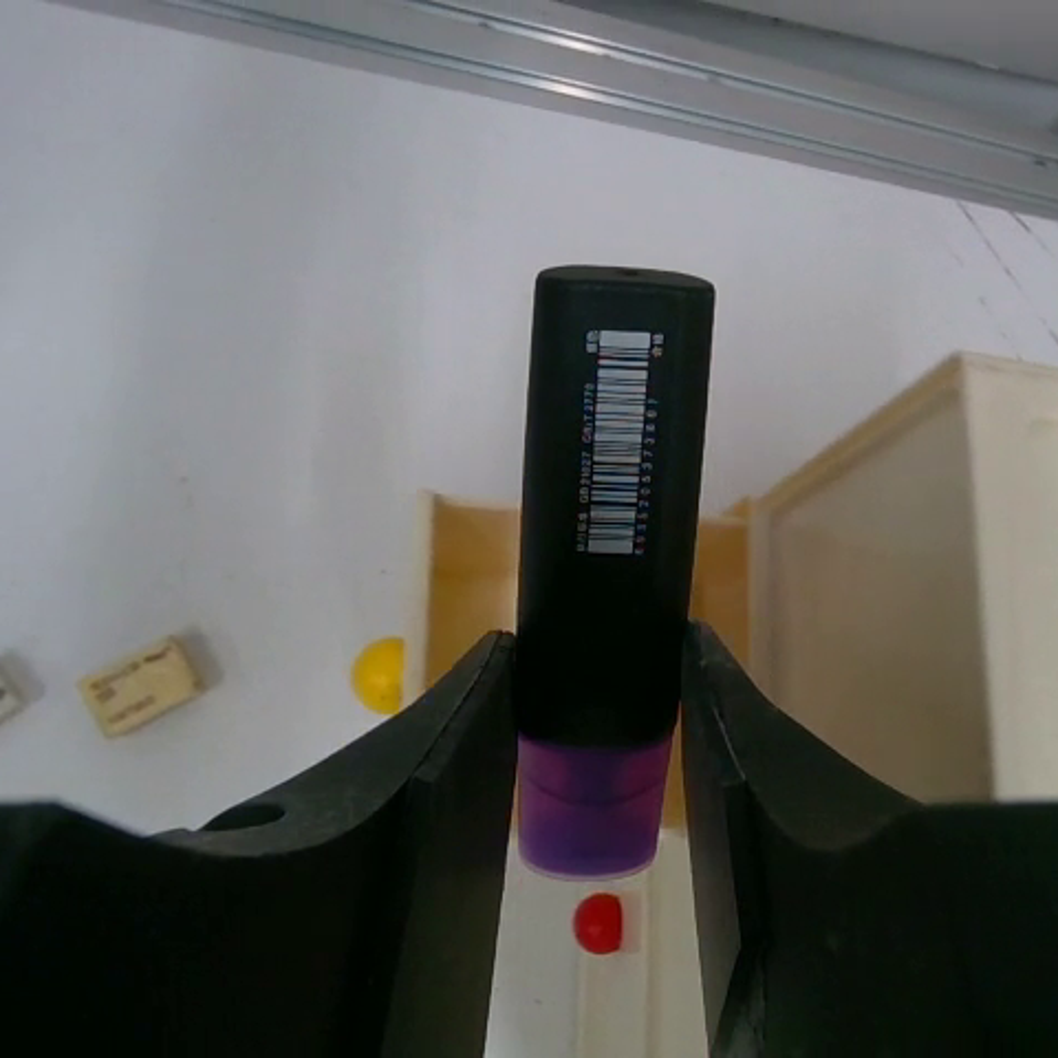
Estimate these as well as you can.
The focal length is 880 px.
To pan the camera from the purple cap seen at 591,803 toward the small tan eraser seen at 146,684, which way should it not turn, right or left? right
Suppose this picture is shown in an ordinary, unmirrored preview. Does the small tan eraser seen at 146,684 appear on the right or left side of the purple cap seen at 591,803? left
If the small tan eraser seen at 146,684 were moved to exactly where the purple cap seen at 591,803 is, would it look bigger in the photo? yes
